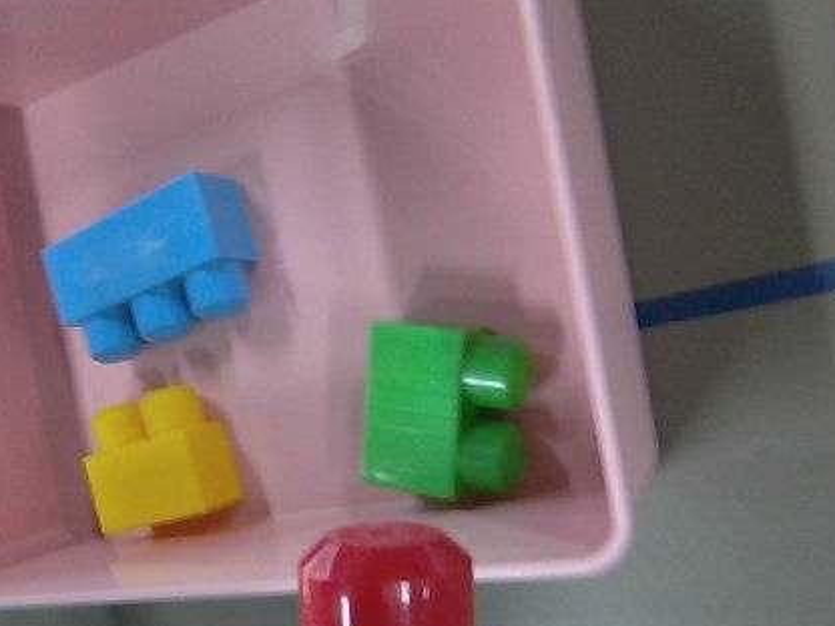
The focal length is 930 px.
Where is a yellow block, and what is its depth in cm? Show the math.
Pixel: (161, 470)
Endpoints: (89, 475), (227, 440)
Size in the image = √((227 − 89)² + (475 − 440)²) = 142 px
True size ≈ 6.3 cm
Distance from the camera = focal length × true size ÷ size in the image = 930 × 6.3 ÷ 142 = 41.3 cm
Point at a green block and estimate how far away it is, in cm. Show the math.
Pixel: (442, 440)
Endpoints: (439, 498), (454, 330)
Size in the image = √((454 − 439)² + (498 − 330)²) = 169 px
True size ≈ 6.0 cm
Distance from the camera = focal length × true size ÷ size in the image = 930 × 6.0 ÷ 169 = 33.0 cm
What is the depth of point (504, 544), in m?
0.290
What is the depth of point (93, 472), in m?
0.413
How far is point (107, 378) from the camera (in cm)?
45.4
